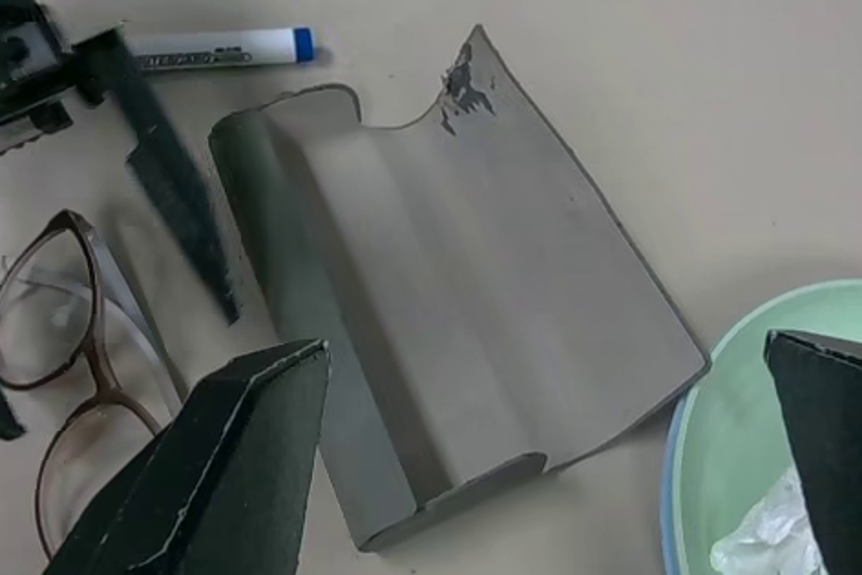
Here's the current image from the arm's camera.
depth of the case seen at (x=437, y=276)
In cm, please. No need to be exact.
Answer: 24 centimeters
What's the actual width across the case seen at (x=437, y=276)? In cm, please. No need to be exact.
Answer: 11 centimeters
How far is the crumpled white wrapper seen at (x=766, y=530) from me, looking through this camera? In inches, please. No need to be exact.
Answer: 8 inches
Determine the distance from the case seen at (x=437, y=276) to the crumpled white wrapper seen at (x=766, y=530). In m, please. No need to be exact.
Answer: 0.13 meters
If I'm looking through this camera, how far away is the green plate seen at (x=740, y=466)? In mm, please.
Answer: 218 millimeters
